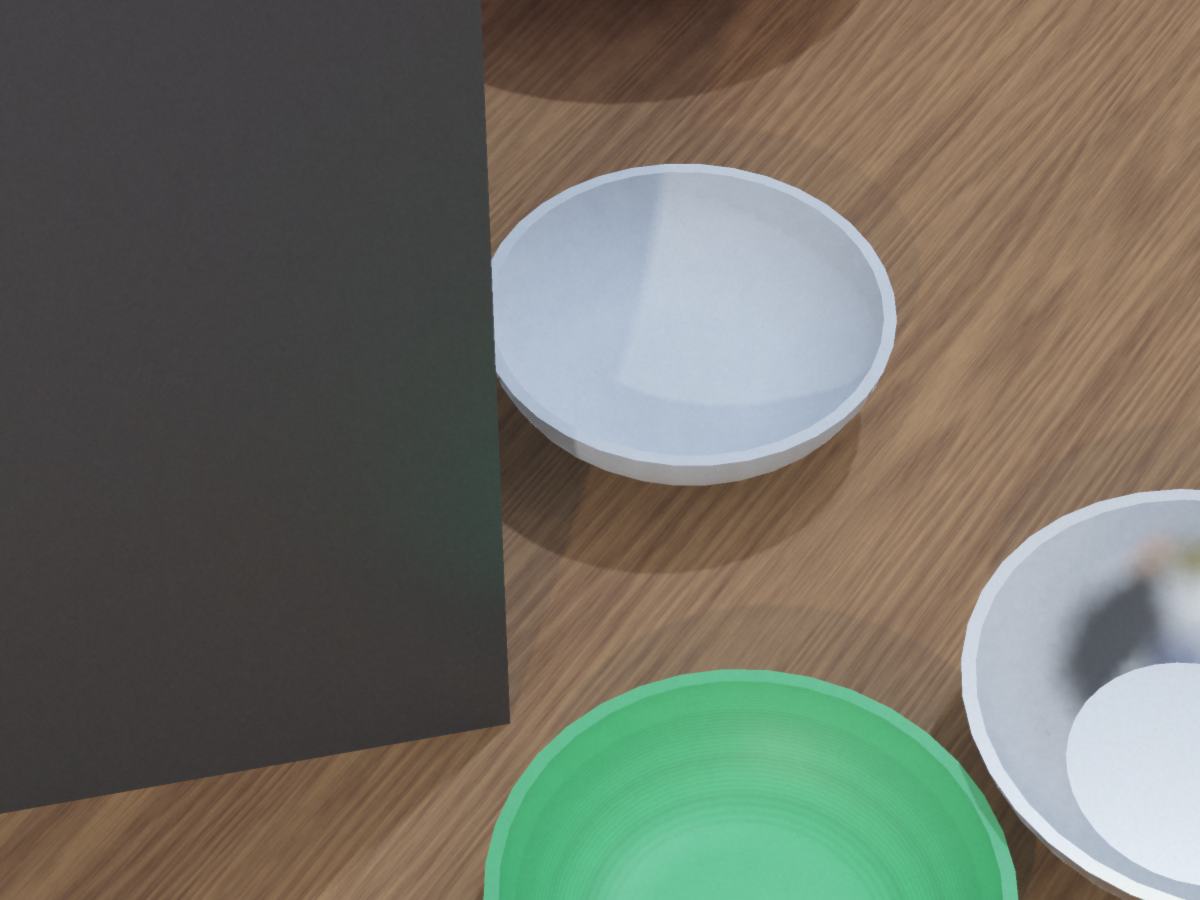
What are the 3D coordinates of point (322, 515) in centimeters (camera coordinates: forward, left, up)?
(49.2, 5.4, -1.3)

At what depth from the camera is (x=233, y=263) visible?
437mm

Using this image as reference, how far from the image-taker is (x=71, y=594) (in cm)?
49.4

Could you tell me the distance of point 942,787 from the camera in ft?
1.72

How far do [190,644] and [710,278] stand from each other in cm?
18.7

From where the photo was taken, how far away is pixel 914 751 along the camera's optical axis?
0.53 meters

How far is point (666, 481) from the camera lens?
0.58 meters

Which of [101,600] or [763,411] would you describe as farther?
[763,411]

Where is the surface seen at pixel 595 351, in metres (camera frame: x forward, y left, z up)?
(0.627, 0.001, 0.024)

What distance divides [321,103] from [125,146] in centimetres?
3.3

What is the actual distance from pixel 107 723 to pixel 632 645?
120 millimetres

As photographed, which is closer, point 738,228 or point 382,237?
point 382,237

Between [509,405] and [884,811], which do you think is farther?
[509,405]

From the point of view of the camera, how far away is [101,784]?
21.40 inches

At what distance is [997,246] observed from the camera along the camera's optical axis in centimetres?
65.7

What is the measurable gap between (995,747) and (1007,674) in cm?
2.5

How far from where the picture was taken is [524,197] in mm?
669
